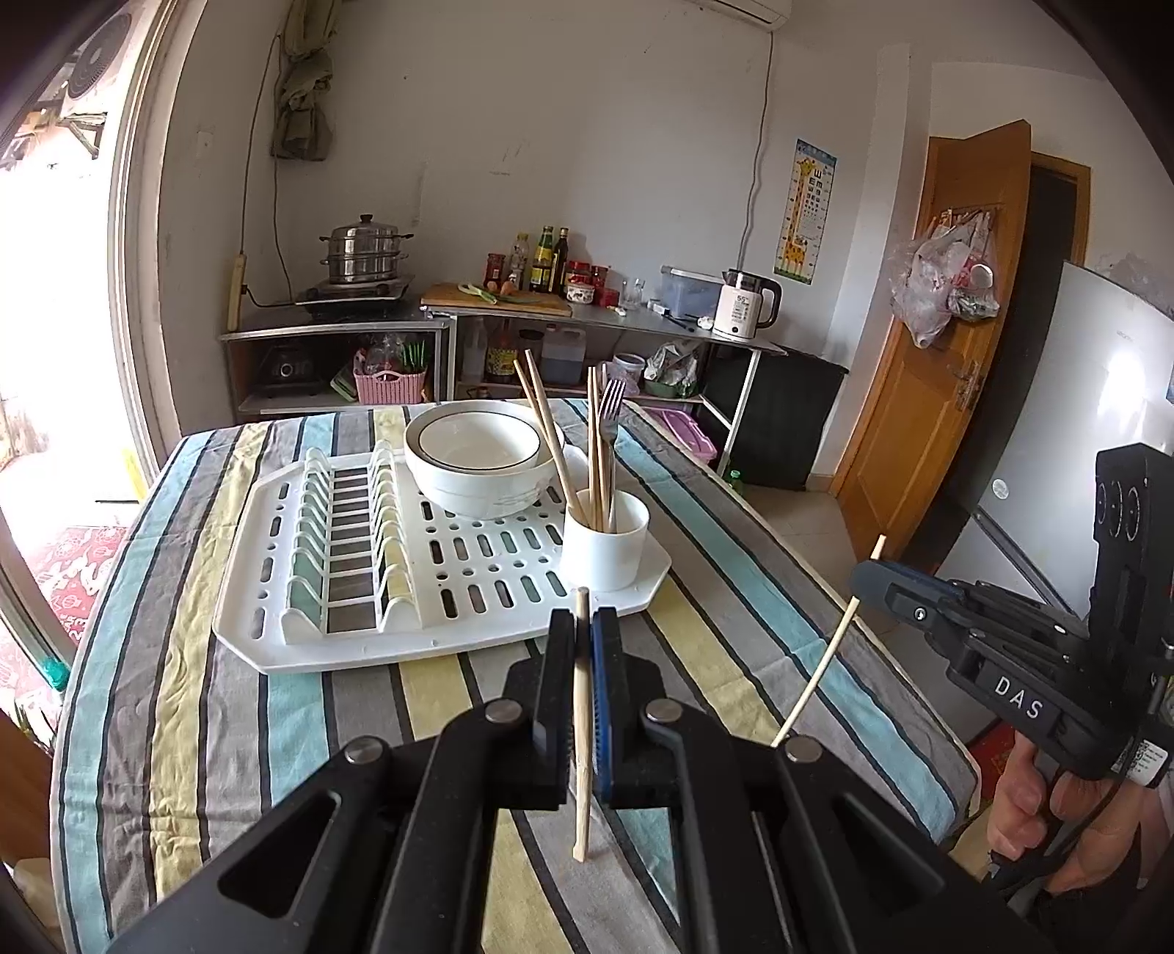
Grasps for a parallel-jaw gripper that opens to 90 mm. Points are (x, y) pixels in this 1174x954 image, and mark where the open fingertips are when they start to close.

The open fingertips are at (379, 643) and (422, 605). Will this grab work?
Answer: No

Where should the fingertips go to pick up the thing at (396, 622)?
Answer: [[375, 635], [425, 611]]

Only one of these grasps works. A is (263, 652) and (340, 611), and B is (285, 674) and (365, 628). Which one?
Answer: A

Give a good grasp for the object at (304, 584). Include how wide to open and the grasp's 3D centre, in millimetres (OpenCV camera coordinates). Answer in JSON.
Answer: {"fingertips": [[282, 657], [313, 579]], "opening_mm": 82, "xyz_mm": [-209, 82, 282]}

